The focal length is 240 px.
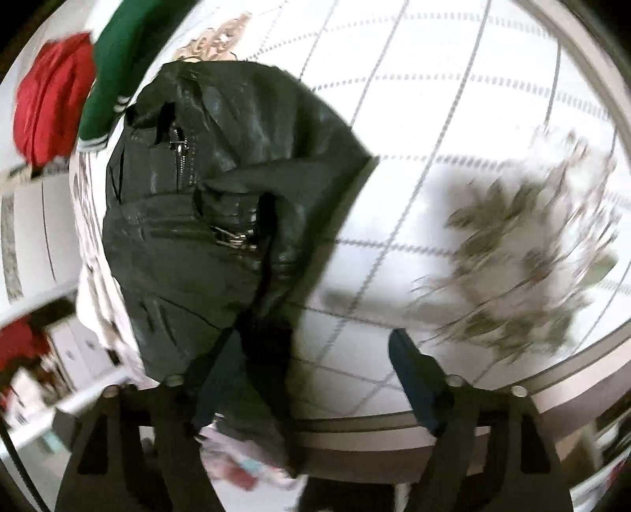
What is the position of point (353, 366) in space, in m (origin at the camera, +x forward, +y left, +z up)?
(0.246, -0.046, -0.109)

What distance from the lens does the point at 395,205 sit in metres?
0.18

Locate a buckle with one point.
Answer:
(233,236)

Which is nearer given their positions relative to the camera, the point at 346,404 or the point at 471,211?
the point at 471,211

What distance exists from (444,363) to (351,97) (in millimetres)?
266

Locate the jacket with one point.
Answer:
[221,196]

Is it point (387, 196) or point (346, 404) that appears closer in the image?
point (387, 196)

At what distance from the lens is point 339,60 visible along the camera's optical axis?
165mm

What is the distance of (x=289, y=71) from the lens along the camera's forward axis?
188mm

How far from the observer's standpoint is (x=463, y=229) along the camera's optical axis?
163 millimetres

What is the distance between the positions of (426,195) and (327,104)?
0.12 m

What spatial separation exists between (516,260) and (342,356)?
0.20 m

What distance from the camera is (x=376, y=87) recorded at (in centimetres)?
16.2

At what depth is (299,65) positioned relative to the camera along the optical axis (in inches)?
7.18

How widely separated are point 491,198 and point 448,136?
6.0cm

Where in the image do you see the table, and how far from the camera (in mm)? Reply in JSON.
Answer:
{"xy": [453, 117], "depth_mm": 143}

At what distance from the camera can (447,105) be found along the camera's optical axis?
5.56 inches

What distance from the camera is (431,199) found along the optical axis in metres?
0.17

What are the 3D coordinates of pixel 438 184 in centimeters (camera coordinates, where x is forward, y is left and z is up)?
(16.4, -10.0, 6.5)
